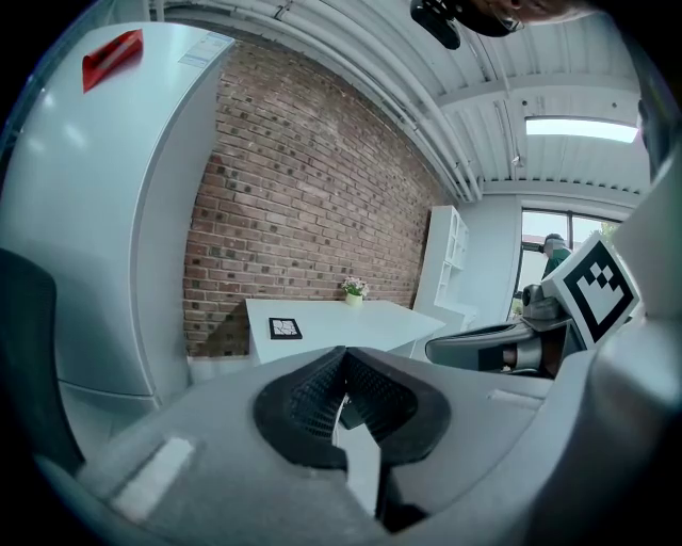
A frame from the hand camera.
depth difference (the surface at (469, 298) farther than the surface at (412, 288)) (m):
0.30
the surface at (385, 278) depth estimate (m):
1.48
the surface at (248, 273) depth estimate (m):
0.79
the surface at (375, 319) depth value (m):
0.91
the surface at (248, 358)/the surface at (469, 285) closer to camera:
surface at (248, 358)
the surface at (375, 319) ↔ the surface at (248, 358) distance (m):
0.82
